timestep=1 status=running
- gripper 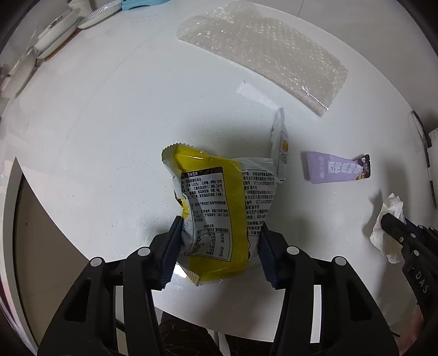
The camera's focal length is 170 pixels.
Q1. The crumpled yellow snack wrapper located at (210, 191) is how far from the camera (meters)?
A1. 0.099 metres

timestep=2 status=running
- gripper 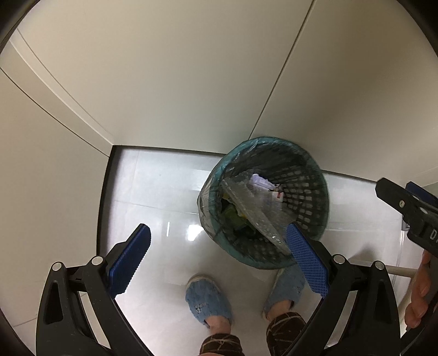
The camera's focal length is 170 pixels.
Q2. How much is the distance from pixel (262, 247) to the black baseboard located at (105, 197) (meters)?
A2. 0.590 metres

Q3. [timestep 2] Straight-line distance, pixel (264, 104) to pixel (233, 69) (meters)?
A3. 0.087 metres

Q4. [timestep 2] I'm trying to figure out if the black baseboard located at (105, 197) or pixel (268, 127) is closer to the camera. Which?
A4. pixel (268, 127)

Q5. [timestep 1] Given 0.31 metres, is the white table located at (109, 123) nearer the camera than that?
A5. yes

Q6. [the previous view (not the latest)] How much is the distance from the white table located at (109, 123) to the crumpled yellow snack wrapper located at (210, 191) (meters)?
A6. 0.141 metres

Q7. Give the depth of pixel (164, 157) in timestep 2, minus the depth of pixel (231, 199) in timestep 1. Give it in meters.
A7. 0.505 metres

